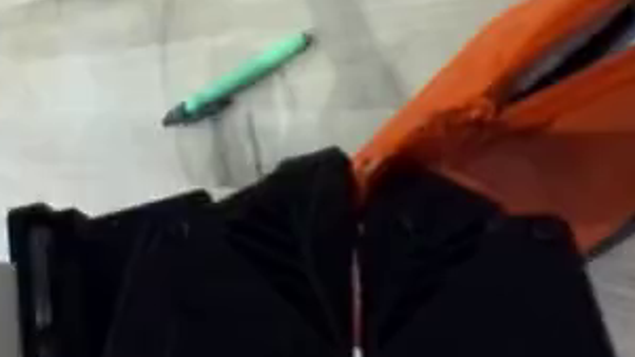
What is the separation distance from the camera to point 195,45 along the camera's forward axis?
463 millimetres

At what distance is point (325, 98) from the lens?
0.389m

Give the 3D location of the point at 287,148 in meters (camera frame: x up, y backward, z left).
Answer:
(0.016, -0.420, 0.016)

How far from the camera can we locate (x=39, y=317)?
11.76 inches

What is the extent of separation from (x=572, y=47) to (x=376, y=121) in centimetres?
16.1

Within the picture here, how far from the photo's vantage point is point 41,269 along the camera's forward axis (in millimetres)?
305

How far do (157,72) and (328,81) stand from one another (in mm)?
158

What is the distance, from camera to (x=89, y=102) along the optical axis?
57.3 centimetres

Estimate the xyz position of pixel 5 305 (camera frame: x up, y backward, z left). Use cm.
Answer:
(-4.6, -29.6, 11.5)

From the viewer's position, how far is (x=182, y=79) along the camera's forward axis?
0.480m

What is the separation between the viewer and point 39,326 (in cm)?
29.8

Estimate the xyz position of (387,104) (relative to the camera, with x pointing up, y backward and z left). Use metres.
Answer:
(0.035, -0.360, -0.033)

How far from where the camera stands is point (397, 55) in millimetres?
349

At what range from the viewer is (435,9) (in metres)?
0.328
